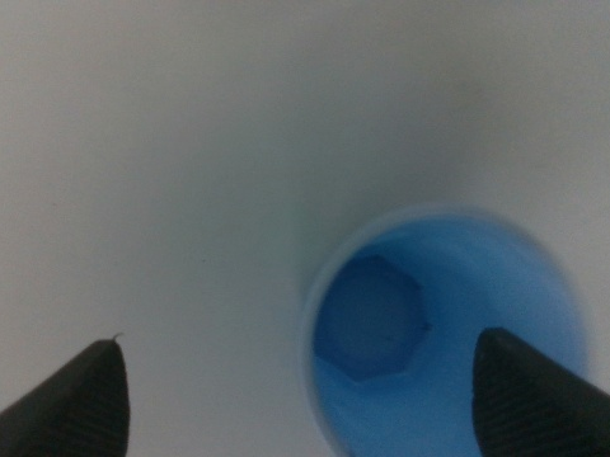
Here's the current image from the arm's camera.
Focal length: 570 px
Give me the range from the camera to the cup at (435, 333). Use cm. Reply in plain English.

The cup at (435, 333) lies at roughly 21.0 centimeters from the camera.

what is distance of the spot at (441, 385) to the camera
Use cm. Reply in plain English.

The camera is separated from the spot at (441, 385) by 20.2 centimeters.

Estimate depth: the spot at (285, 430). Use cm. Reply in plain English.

The camera is separated from the spot at (285, 430) by 20.4 centimeters.

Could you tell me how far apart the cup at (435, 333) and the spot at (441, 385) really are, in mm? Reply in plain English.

The distance from the cup at (435, 333) to the spot at (441, 385) is 18 millimeters.

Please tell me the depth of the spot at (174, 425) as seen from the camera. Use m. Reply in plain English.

The spot at (174, 425) appears at a camera distance of 0.199 meters.

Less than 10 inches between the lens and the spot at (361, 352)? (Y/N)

Y

